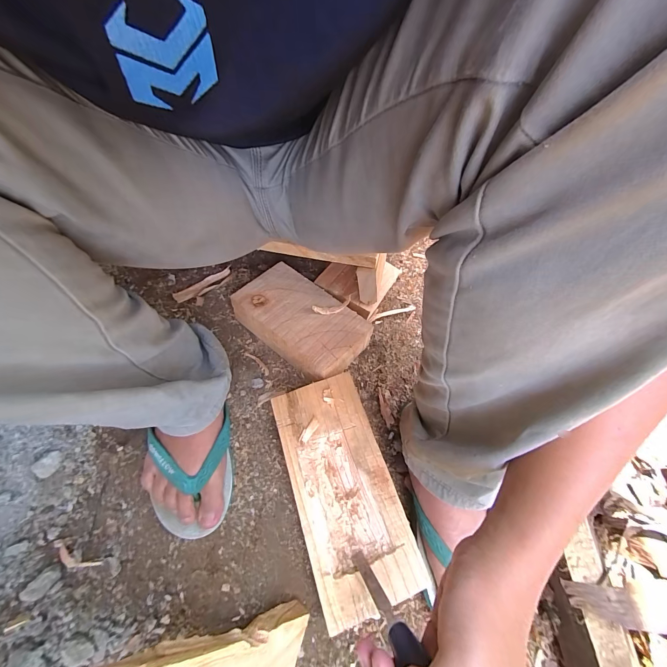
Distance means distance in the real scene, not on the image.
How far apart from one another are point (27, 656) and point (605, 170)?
22.19 inches

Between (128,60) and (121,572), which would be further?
(121,572)

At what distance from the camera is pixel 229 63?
14.3 cm

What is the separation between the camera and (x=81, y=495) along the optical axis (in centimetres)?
39.3

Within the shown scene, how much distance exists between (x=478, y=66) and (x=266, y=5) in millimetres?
92

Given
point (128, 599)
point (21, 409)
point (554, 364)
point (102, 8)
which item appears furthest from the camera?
point (128, 599)

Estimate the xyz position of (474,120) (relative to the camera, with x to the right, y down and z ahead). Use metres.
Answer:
(0.051, -0.077, 0.112)

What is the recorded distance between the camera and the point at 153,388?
282 mm

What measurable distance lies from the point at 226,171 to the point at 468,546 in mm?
380

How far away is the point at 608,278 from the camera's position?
0.377 feet

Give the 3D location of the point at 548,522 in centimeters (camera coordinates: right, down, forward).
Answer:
(13.5, 11.8, 19.4)

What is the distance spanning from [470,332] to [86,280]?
0.246 meters

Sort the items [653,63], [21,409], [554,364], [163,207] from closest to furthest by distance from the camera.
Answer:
1. [653,63]
2. [554,364]
3. [21,409]
4. [163,207]

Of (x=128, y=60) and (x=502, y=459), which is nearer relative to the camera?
(x=128, y=60)

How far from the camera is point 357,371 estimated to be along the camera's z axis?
1.699 feet

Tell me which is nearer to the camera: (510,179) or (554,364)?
(510,179)

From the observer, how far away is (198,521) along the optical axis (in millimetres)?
372

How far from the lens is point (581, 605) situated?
323 mm

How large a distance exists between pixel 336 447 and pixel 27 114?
391 millimetres

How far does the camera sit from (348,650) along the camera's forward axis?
349 millimetres

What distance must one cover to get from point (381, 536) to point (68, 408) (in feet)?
1.095

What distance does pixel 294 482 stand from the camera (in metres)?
0.373

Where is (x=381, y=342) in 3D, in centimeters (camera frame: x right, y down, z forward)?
(8.6, 1.6, 55.2)
